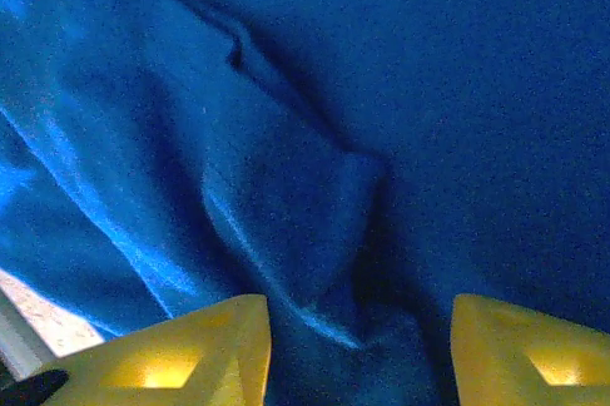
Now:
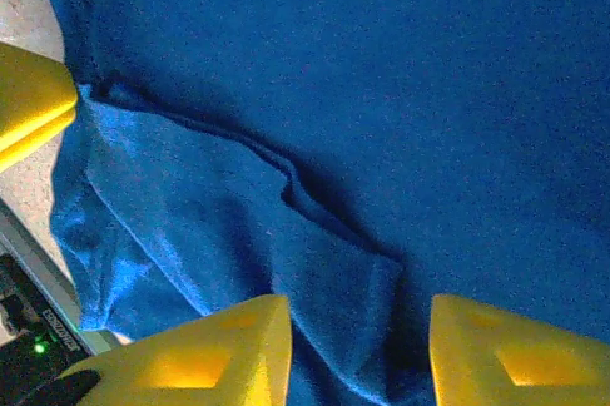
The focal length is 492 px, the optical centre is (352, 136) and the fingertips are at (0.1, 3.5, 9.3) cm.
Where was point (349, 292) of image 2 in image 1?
[312, 195]
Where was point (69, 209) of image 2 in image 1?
out of view
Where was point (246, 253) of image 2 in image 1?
[164, 146]
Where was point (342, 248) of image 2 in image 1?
[307, 137]
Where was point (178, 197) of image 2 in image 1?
[77, 68]
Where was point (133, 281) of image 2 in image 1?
[11, 193]
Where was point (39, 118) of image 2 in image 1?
out of view
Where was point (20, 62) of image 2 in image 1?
out of view
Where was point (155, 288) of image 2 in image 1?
[41, 203]
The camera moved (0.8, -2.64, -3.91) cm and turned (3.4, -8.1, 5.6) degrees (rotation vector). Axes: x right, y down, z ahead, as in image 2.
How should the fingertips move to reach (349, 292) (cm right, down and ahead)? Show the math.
Same point in image 1: (312, 195)
Lens distortion: small
Corrected for the turn = (312, 195) rotated by (-3.4, 8.1, -5.6) degrees = (389, 225)
Parallax in y = 225 − 292 = -67 px
Pixels from centre = 225 − 136 = 89 px
Depth = (focal length × move down − pixels from centre × move ahead) ÷ parallax = (492 × (-2.64) − 89 × (-3.91)) ÷ (-67) = (-1298.88 − (-347.99)) ÷ (-67) = -950.89 ÷ (-67) = 14.2 cm
Right of the camera = (x − centre x) × depth ÷ focal length = (349 − 352) × 14.2 ÷ 492 = -0.1 cm
Down from the camera = (y − centre y) × depth ÷ focal length = (292 − 136) × 14.2 ÷ 492 = 4.5 cm
From the fingertips = (right, down, depth) − fingertips = (-0.1, 4.5, 14.2) − (0.1, 3.5, 9.3) = (-0.2, 1.0, 4.9) cm
Between the fingers? no
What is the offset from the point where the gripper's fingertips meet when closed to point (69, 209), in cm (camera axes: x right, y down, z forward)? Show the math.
Same point in image 1: out of view, so can't triangulate
Depth by eye ≈ 24.0 cm
Right of the camera ≈ -14.0 cm
Down from the camera ≈ 3.6 cm
From the fingertips = (right, down, depth) − fingertips = (-14.0, 3.6, 24.0) − (0.1, 3.5, 9.3) = (-14.1, 0.1, 14.7) cm
Between the fingers? no
